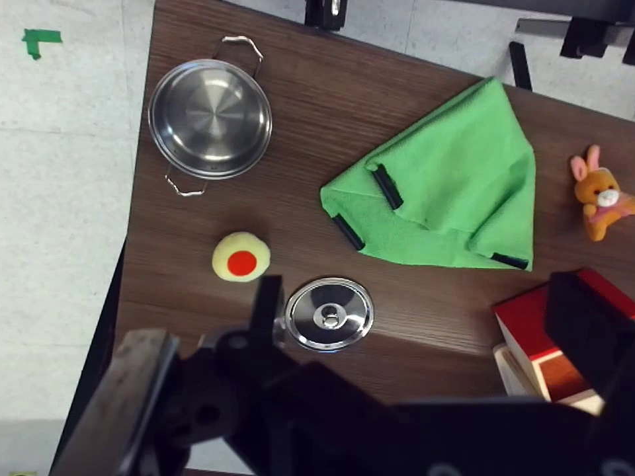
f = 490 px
### Let me know the depth of the brown table at [335, 86].
426 mm

### Looking at this photo, what's the depth of pixel [525, 314]?
520 mm

### does the camera sit more than 1000 mm from pixel [476, 257]
Answer yes or no.
no

### Which is farther away in this picture, pixel [150, 277] or pixel [454, 130]?
pixel [150, 277]

